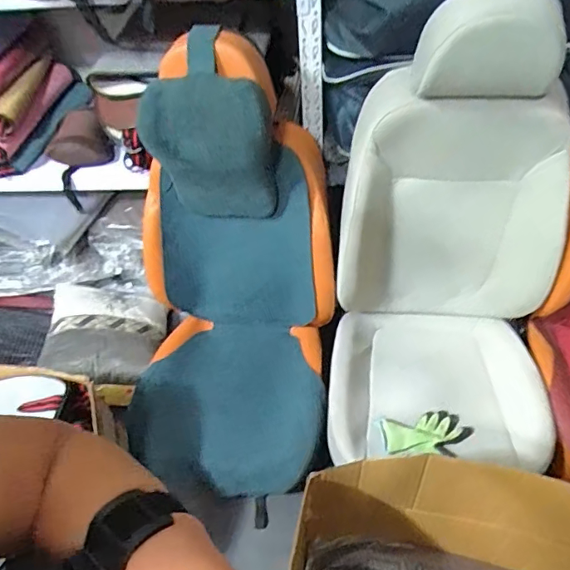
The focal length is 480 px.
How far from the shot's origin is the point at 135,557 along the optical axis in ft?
0.818

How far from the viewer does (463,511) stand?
0.911m

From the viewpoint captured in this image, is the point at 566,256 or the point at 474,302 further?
the point at 474,302

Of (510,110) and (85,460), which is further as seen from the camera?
(510,110)

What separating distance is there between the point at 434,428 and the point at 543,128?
2.190ft

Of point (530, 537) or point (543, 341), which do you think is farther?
point (543, 341)

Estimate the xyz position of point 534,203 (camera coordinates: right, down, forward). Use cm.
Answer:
(53.9, -17.5, 104.4)

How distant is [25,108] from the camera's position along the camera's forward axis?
7.199 ft

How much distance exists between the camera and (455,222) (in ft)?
3.735

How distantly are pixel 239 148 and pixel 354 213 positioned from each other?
0.991 feet

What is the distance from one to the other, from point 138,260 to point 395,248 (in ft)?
2.804

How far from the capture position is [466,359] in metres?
1.234

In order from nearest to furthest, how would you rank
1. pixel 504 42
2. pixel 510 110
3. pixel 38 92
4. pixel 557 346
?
1. pixel 504 42
2. pixel 510 110
3. pixel 557 346
4. pixel 38 92

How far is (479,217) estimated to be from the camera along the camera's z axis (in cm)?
111.1

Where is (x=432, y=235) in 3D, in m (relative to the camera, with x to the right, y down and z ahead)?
(0.358, -0.120, 1.175)

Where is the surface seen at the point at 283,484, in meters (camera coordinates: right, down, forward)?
(-0.003, 0.510, 1.235)

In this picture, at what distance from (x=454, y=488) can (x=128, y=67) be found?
1515 mm

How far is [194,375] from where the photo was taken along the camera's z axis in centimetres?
141.2

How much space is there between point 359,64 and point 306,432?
89.0cm

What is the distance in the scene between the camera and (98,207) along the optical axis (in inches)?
59.94

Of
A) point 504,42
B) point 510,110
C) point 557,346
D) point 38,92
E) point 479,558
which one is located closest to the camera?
point 504,42

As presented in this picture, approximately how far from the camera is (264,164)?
110.1 centimetres

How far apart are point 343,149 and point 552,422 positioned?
0.795 m
